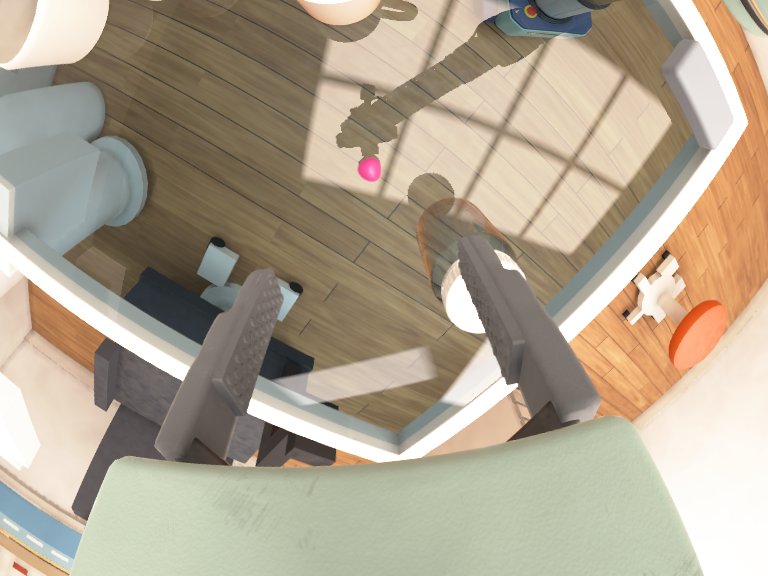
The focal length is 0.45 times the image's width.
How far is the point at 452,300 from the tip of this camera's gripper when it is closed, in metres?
0.12

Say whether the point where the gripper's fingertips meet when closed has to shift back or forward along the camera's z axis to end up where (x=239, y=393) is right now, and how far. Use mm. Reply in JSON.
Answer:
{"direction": "back", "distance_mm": 48}

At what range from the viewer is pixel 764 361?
1.58 meters

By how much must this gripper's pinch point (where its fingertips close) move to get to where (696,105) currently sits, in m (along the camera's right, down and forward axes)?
(0.362, -0.199, 0.097)

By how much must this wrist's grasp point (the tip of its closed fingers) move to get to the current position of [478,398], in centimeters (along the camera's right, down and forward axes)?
(15.2, 17.8, 35.8)

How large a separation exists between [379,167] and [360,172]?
0.70 inches

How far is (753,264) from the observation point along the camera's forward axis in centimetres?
167.0

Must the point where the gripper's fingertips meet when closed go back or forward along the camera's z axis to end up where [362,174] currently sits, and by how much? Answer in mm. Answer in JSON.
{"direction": "forward", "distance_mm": 162}

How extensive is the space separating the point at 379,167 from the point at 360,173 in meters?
0.02

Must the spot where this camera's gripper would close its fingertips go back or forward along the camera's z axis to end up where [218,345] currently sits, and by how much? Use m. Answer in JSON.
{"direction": "back", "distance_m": 0.044}

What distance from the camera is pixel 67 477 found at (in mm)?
1283

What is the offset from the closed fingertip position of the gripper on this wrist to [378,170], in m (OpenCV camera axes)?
(0.002, -0.097, 0.162)

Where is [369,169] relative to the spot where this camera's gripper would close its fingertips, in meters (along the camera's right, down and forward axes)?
(-0.006, -0.097, 0.157)

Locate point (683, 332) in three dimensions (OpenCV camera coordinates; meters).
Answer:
(1.500, 0.223, 1.242)

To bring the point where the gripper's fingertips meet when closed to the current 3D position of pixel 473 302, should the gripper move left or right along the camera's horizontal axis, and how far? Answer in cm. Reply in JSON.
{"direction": "right", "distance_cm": 3.7}

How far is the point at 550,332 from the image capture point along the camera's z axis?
0.245ft

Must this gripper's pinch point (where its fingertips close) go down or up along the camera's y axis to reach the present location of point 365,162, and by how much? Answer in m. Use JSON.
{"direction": "up", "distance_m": 0.104}

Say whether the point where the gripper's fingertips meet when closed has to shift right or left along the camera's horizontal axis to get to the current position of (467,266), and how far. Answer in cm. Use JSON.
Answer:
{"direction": "right", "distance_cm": 3.5}

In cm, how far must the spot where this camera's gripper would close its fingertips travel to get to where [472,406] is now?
44.0

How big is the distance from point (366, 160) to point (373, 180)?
0.064ft
